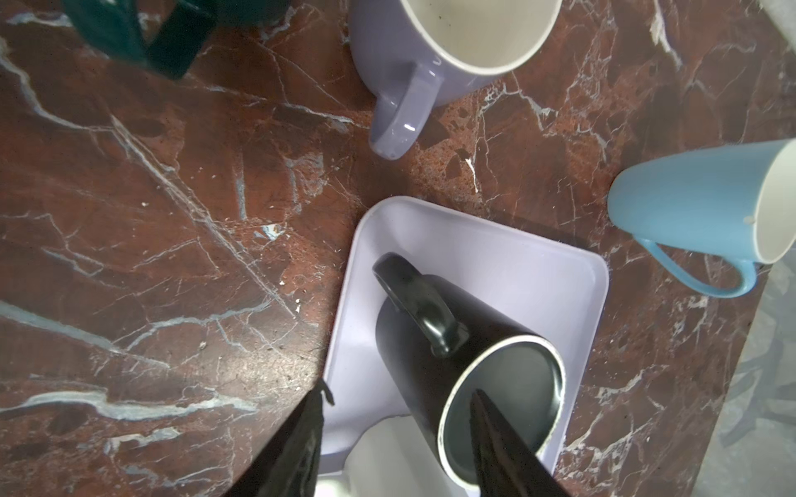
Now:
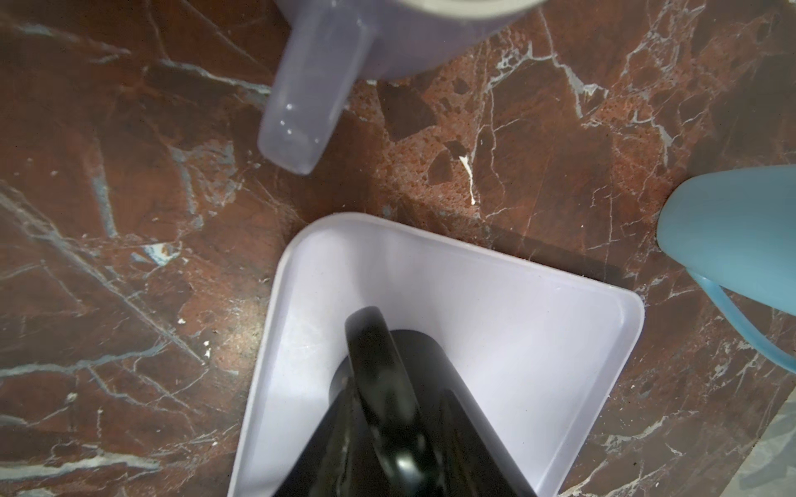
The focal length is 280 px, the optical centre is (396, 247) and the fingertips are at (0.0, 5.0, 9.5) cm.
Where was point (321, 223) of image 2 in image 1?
[380, 204]
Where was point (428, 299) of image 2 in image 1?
[453, 259]
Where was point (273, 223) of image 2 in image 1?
[345, 208]
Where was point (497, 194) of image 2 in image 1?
[492, 185]
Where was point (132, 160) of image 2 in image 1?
[261, 167]
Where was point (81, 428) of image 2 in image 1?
[205, 372]
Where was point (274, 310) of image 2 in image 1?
[350, 268]
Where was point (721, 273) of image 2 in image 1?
[658, 231]
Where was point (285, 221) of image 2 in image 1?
[353, 206]
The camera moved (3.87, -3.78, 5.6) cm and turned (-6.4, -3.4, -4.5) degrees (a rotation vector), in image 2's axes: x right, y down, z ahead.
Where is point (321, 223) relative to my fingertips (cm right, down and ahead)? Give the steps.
In image 1: (380, 204)
Lens distortion: small
With the camera's turn undone = (380, 204) rotated by (6.4, 3.4, 4.5) degrees = (401, 171)
Disparity in x = 401 − 321 = 80 px
Pixels from centre = 401 − 396 = 5 px
Depth = (focal length × move right − pixels from centre × move ahead) ÷ disparity = (280 × 3.87 − 5 × 5.6) ÷ 80 = (1083.6 − 28) ÷ 80 = 1055.6 ÷ 80 = 13.2 cm
Right of the camera = (x − centre x) × depth ÷ focal length = (321 − 396) × 13.2 ÷ 280 = -3.5 cm
Down from the camera = (y − centre y) × depth ÷ focal length = (223 − 247) × 13.2 ÷ 280 = -1.1 cm
From the fingertips = (right, down, depth) − fingertips = (-3.5, -1.1, 13.2) − (0.0, 5.0, 9.5) = (-3.5, -6.1, 3.7) cm
Is that point where the fingertips would close? no
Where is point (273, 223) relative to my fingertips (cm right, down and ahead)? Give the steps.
In image 1: (345, 208)
Lens distortion: small
With the camera's turn undone = (345, 208) rotated by (6.4, 3.4, 4.5) degrees = (366, 173)
Disparity in x = 366 − 273 = 93 px
Pixels from centre = 366 − 396 = -30 px
Depth = (focal length × move right − pixels from centre × move ahead) ÷ disparity = (280 × 3.87 − (-30) × 5.6) ÷ 93 = (1083.6 − (-168)) ÷ 93 = 1251.6 ÷ 93 = 13.5 cm
Right of the camera = (x − centre x) × depth ÷ focal length = (273 − 396) × 13.5 ÷ 280 = -5.9 cm
Down from the camera = (y − centre y) × depth ÷ focal length = (223 − 247) × 13.5 ÷ 280 = -1.2 cm
From the fingertips = (right, down, depth) − fingertips = (-5.9, -1.2, 13.5) − (0.0, 5.0, 9.5) = (-5.9, -6.2, 4.0) cm
Is that point where the fingertips would close? no
